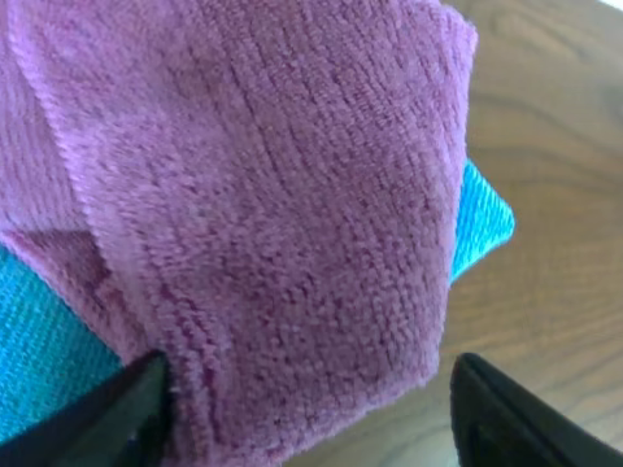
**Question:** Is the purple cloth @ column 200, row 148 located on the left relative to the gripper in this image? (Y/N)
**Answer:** Y.

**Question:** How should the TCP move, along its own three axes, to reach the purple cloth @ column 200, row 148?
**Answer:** Left: 2.5 cm, up: 4.9 cm, forward: 2.2 cm.

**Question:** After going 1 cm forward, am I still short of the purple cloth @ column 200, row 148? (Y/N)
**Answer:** Y.

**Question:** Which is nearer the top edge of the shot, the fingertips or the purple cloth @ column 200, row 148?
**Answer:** The purple cloth @ column 200, row 148.

